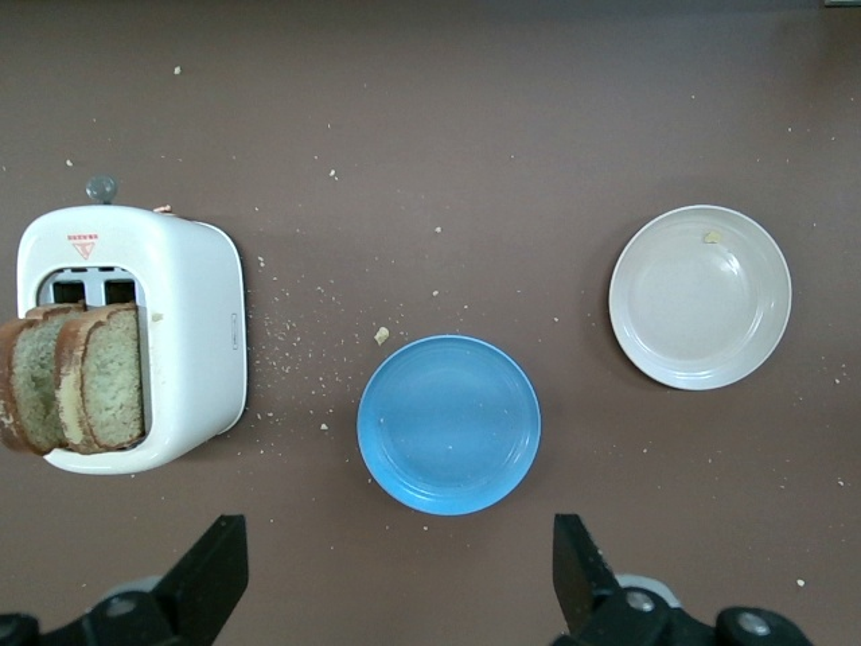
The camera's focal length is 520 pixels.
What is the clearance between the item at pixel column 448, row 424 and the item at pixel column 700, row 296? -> 10.9 cm
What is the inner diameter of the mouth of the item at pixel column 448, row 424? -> 18.5 cm
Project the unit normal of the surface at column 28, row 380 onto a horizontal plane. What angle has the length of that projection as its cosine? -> 2 deg
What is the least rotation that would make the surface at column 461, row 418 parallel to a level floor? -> 3 deg
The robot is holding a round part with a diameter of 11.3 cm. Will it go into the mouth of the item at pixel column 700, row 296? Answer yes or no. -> yes
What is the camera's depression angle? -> 87 deg
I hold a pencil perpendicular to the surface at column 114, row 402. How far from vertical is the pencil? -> 86 deg
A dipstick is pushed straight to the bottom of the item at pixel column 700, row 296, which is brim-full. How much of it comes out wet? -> 1.4 cm
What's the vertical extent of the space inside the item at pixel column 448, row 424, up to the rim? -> 1.7 cm
